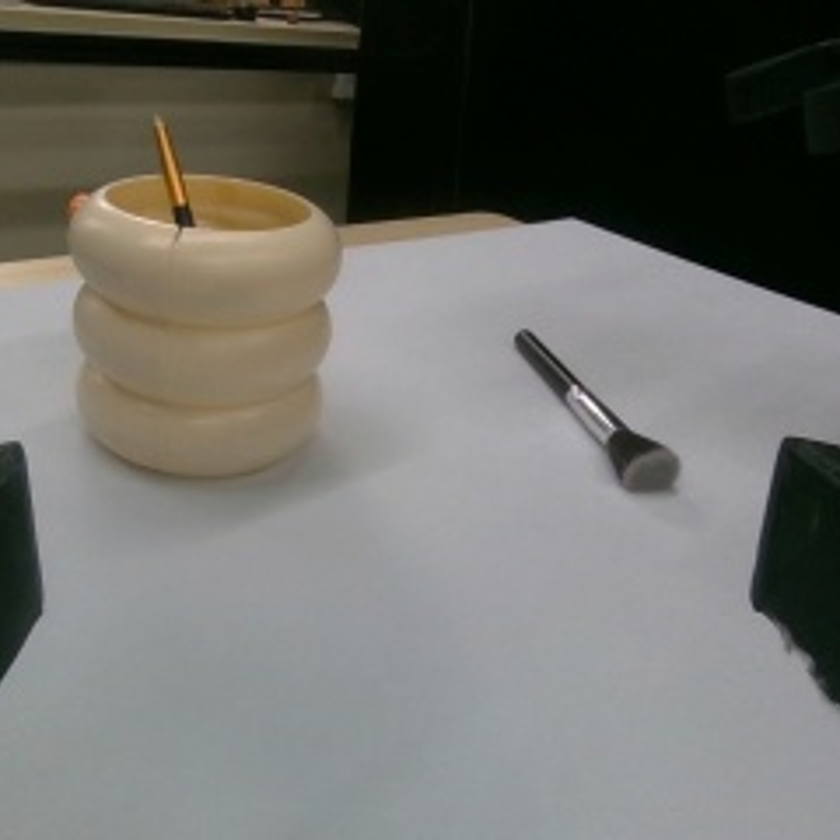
Input: What gripper opening do I need for the holder near (204, 323)?
Output: 9.5 cm
